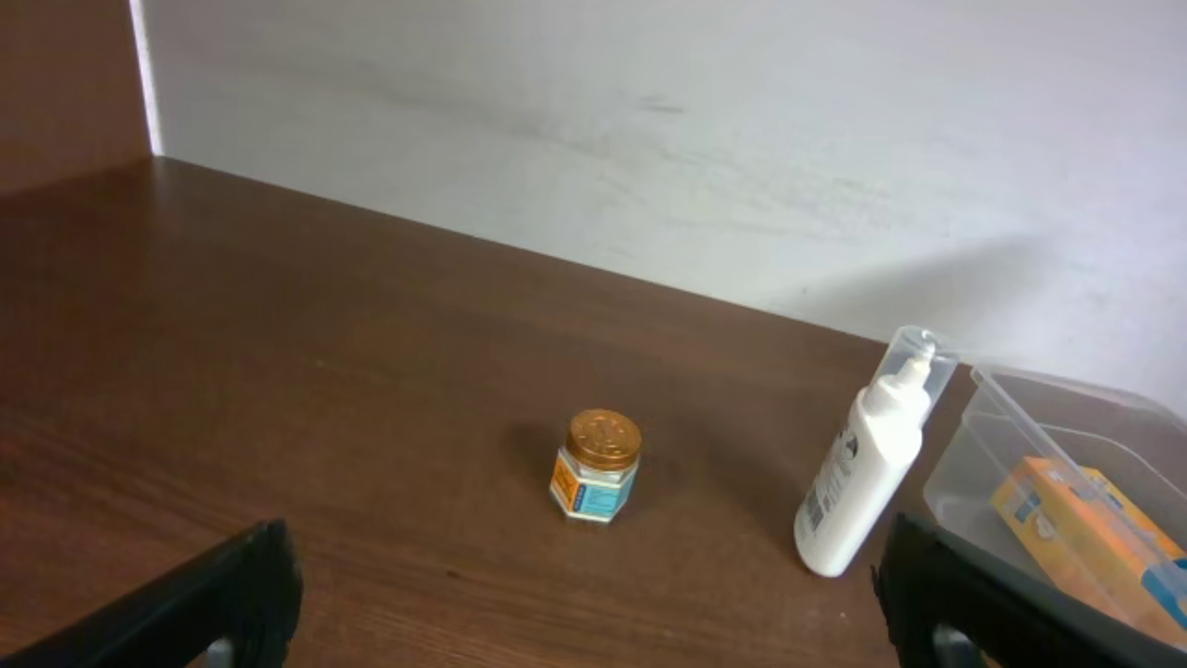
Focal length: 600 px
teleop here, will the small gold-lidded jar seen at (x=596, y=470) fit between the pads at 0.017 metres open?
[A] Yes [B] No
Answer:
B
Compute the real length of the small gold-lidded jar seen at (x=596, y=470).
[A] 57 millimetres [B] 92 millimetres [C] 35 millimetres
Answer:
A
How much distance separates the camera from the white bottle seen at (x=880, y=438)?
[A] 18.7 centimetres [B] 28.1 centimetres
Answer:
B
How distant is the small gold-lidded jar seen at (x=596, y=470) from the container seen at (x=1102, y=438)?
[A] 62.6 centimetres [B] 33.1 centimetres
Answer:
B
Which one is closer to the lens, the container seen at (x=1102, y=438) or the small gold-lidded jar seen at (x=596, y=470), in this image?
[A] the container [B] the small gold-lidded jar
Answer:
B
